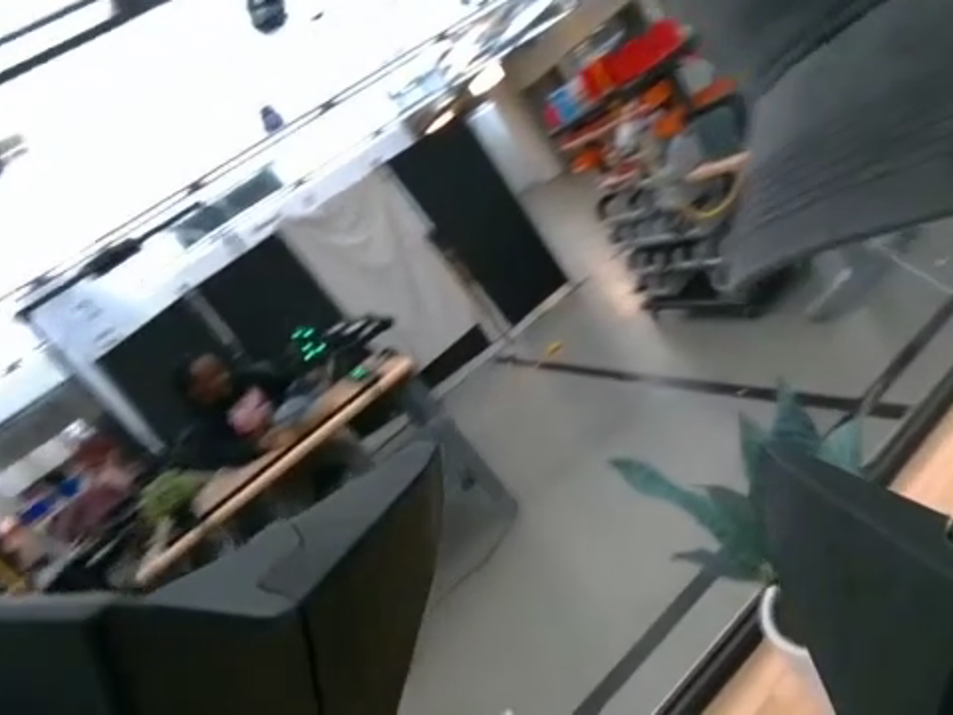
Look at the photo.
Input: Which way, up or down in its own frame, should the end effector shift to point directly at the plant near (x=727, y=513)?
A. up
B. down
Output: B.
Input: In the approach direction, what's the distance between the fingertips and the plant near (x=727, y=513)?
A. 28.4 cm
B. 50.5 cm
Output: A.
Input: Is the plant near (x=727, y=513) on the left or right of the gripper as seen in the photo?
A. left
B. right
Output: B.
